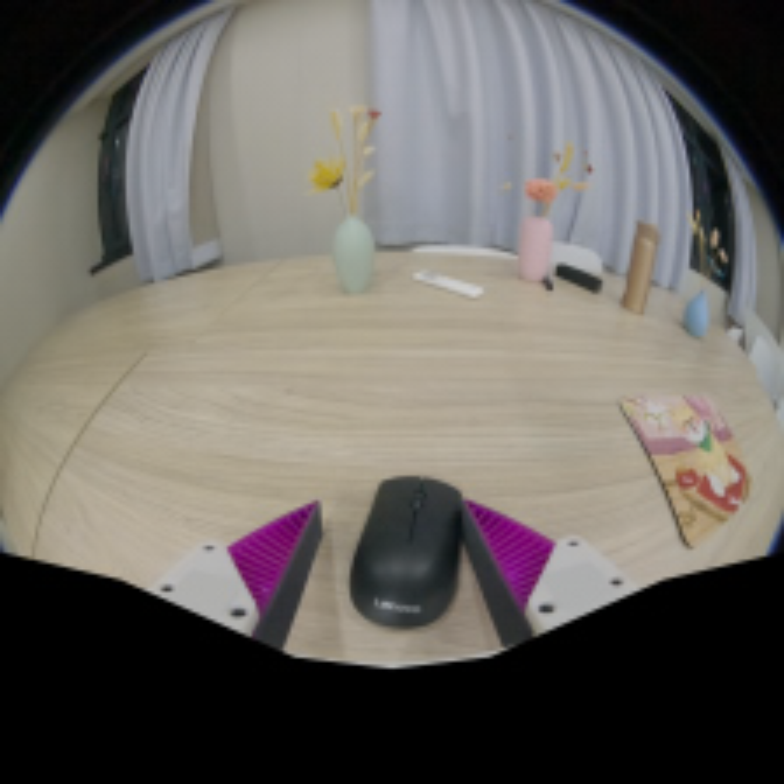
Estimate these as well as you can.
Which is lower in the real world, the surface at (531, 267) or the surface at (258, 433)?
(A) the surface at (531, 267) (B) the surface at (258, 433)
(B)
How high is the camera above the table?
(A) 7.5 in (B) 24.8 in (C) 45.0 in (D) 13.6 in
(A)
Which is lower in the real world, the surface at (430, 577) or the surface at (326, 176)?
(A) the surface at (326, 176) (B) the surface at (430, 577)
(B)
